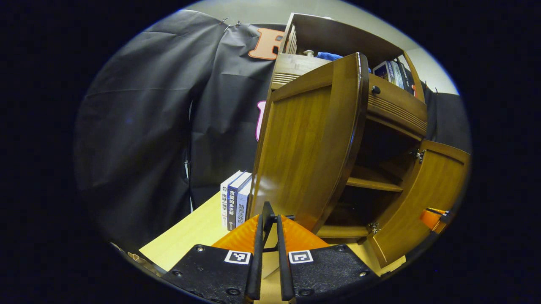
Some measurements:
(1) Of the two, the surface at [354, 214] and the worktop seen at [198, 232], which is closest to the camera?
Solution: The worktop seen at [198, 232]
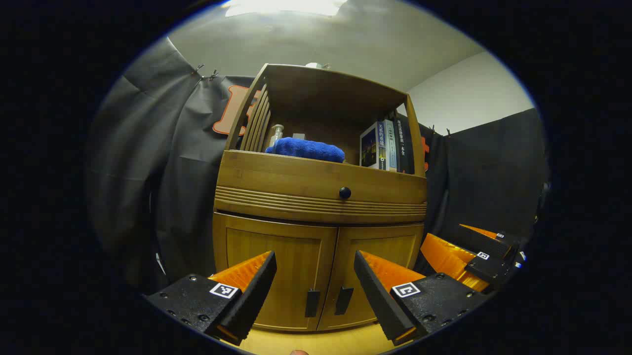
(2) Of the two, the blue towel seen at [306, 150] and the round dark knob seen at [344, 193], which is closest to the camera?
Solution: The round dark knob
